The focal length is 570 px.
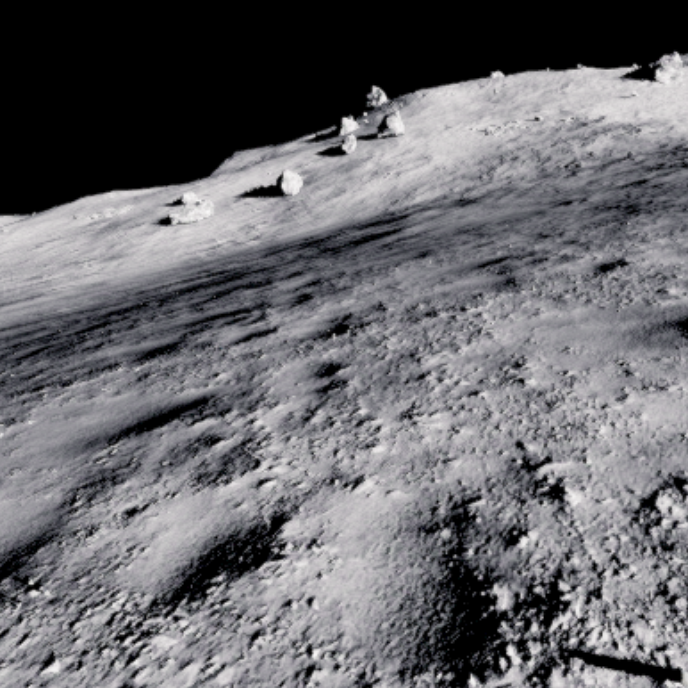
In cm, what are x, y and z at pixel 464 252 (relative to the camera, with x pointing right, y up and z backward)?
(208, 163, -1024)

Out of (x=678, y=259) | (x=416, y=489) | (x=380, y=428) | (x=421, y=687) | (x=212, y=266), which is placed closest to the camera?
(x=421, y=687)

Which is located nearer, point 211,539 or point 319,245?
point 211,539

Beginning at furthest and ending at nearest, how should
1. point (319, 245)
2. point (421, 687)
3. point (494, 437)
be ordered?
point (319, 245), point (494, 437), point (421, 687)

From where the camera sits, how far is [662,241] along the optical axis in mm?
7700

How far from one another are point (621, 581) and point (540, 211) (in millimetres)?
14830

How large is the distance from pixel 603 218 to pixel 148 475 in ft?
34.2

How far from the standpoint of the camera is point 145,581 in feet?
8.02

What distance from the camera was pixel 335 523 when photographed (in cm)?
269

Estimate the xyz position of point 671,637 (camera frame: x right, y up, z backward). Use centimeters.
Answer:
(102, -92, -191)

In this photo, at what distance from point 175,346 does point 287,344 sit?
164 centimetres

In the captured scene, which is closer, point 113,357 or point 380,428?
point 380,428

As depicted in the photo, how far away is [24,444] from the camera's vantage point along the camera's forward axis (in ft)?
13.4

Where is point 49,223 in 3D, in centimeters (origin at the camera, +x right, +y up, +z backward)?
(-2887, 1176, -5311)

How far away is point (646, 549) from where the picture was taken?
2.28 m

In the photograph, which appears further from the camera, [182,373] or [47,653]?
[182,373]

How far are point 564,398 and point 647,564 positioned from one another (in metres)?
1.47

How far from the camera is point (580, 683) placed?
1.79m

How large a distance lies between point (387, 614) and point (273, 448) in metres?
1.53

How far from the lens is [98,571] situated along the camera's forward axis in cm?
254

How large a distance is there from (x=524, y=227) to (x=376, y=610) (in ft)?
37.9

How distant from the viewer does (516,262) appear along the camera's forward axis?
8046mm

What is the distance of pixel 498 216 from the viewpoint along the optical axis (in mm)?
17008
